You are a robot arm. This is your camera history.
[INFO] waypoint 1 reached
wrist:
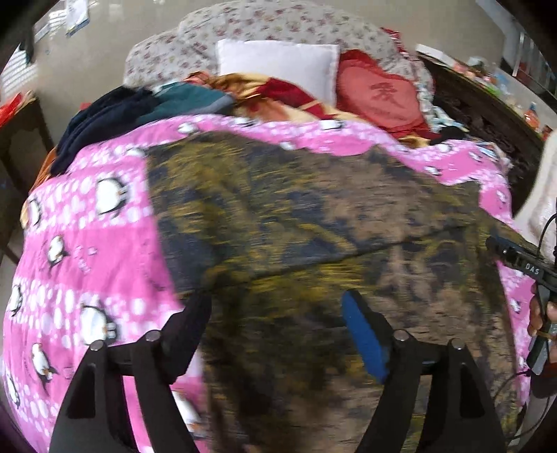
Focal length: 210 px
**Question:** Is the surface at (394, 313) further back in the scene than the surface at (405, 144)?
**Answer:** no

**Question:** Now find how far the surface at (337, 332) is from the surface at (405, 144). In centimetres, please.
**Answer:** About 64.2 centimeters, straight-line.

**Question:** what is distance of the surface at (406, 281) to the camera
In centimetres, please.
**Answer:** Roughly 17.5 centimeters.

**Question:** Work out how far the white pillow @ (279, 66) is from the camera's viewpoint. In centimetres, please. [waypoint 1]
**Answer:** Close to 49.7 centimeters.

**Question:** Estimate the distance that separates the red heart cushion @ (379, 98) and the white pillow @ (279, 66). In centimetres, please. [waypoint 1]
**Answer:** It's about 35.1 centimeters.

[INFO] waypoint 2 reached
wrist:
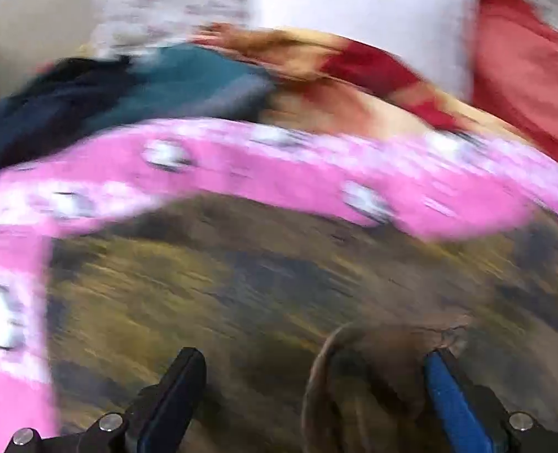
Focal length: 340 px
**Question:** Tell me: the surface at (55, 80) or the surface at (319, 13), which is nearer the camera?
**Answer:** The surface at (55, 80), I think.

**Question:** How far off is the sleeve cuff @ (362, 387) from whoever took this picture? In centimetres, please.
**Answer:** 11.7 centimeters from the camera.

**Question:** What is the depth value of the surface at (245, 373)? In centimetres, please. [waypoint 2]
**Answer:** It's about 12.5 centimeters away.

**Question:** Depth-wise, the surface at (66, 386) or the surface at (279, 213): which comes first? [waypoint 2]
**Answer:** I'd say the surface at (66, 386).

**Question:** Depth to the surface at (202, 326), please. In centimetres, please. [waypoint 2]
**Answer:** Close to 13.6 centimeters.

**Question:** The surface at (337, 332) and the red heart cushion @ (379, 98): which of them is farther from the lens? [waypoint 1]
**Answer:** the red heart cushion @ (379, 98)

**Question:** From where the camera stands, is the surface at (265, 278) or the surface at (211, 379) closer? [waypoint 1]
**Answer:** I'd say the surface at (211, 379).

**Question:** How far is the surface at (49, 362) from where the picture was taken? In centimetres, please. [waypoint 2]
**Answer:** I'd say 12.4 centimeters.

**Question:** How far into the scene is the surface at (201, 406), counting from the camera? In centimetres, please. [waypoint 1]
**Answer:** 11.0 centimeters, roughly.

